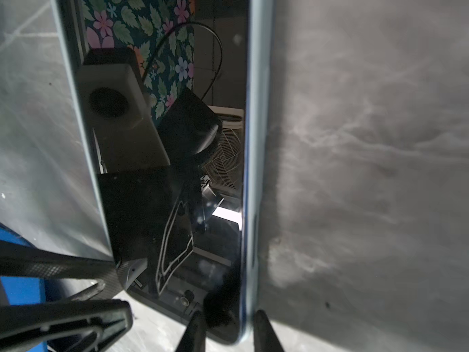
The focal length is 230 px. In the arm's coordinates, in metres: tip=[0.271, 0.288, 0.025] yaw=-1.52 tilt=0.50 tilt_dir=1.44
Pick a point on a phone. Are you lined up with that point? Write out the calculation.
Phone: pixel (201, 192)
Spot straight below the gripper: (231, 308)
Gap right in the picture ≈ -0.015 m
Gap up in the picture ≈ 0.049 m
Picture right, in the arm's axes = (cos(yaw), sin(yaw)) = (cos(-1.52), sin(-1.52)) = (0.051, -0.999)
Picture up, in the arm's axes = (-sin(yaw), cos(yaw)) = (0.999, 0.051)
Move = gap right × picture right + gap up × picture up = -0.015 × (0.051, -0.999) + 0.049 × (0.999, 0.051) = (0.048, 0.017) m
New position = tip + move = (0.271, 0.288) + (0.048, 0.017) = (0.319, 0.305) m
Distance to move = √(0.048² + 0.017²) = 0.051 m
Lined up (within 0.02 m)? 0.051 ≥ 0.02, so no
